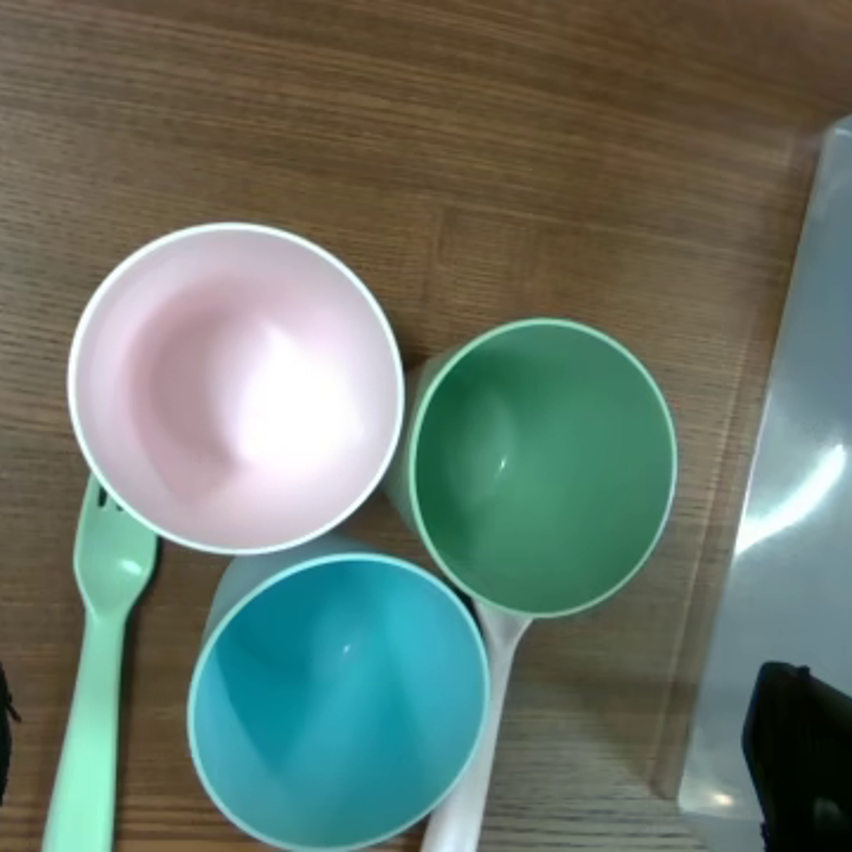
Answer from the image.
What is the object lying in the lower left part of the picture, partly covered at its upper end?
A light green fork.
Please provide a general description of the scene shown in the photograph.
Three open cups, one pink, one green and one blue, stand close together on a brown wood-grain surface. A light green fork lies to the left, and a pale utensil handle extends from beneath the cups. A shiny grey object is visible along the right side, with dark shapes at the lower edges of the picture.
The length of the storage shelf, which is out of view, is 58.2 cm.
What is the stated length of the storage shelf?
The storage shelf is stated to be 58.2 cm long.
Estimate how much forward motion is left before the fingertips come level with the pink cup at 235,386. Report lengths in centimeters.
16.4 cm.
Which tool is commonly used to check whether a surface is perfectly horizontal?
A spirit level.
